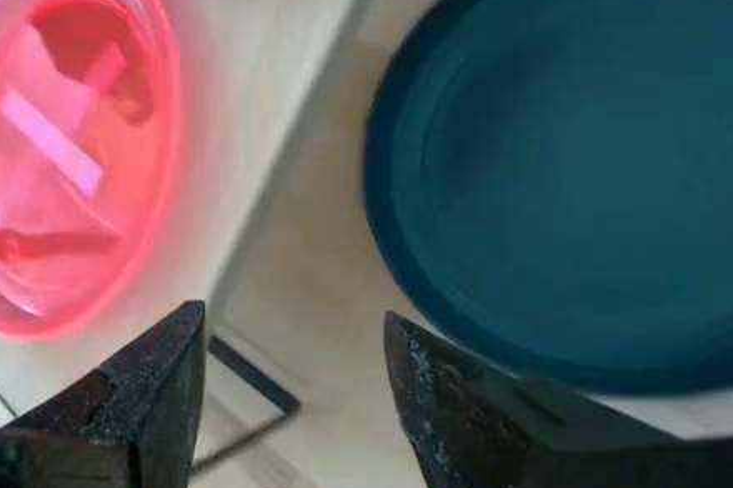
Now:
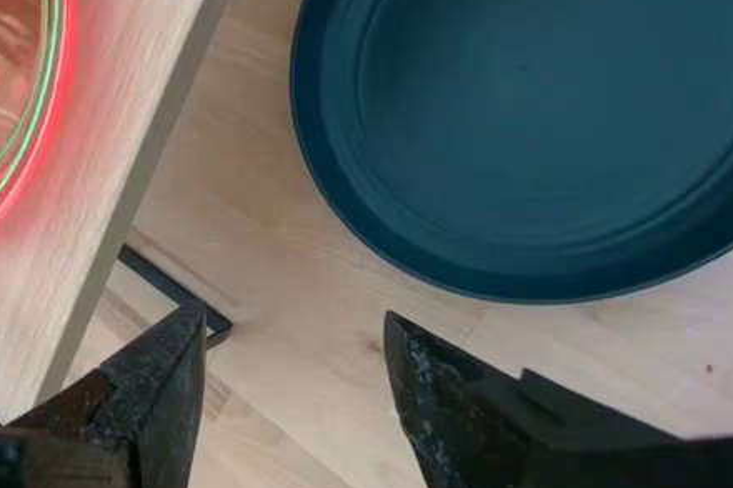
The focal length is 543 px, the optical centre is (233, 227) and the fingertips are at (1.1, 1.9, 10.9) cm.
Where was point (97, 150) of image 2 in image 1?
[195, 247]
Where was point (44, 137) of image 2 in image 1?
[148, 234]
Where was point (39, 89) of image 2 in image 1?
[148, 190]
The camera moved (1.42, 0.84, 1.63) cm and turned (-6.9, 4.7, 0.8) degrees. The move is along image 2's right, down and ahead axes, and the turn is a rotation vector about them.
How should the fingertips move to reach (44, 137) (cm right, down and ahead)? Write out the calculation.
Match in image 1: (148, 234)
Lens distortion: small
Corrected for the turn = (148, 234) rotated by (6.9, -4.7, -0.8) degrees = (101, 169)
Parallax in x = 101 - 44 = 57 px
Pixels from centre = 101 - 233 = -132 px
Depth = (focal length · move right - pixels from centre · move ahead) / parallax = (543 · 1.42 - (-132) · 1.63) / 57 = (771.06 - (-215.16)) / 57 = 986.22 / 57 = 17.3 cm
Right of the camera = (x - centre x) · depth / focal length = (44 - 233) · 17.3 / 543 = -6.0 cm
Down from the camera = (y - centre y) · depth / focal length = (137 - 227) · 17.3 / 543 = -2.9 cm
Offset = (right, down, depth) - fingertips = (-6.0, -2.9, 17.3) - (1.1, 1.9, 10.9) = (-7.1, -4.8, 6.4) cm
Between the fingers? no
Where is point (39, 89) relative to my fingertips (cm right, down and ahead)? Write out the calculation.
Match in image 1: (148, 190)
Lens distortion: small
Corrected for the turn = (148, 190) rotated by (6.9, -4.7, -0.8) degrees = (99, 124)
Parallax in x = 99 - 39 = 60 px
Pixels from centre = 99 - 233 = -134 px
Depth = (focal length · move right - pixels from centre · move ahead) / parallax = (543 · 1.42 - (-134) · 1.63) / 60 = (771.06 - (-218.42)) / 60 = 989.48 / 60 = 16.5 cm
Right of the camera = (x - centre x) · depth / focal length = (39 - 233) · 16.5 / 543 = -5.9 cm
Down from the camera = (y - centre y) · depth / focal length = (89 - 227) · 16.5 / 543 = -4.2 cm
Offset = (right, down, depth) - fingertips = (-5.9, -4.2, 16.5) - (1.1, 1.9, 10.9) = (-7.0, -6.1, 5.6) cm
Between the fingers? no
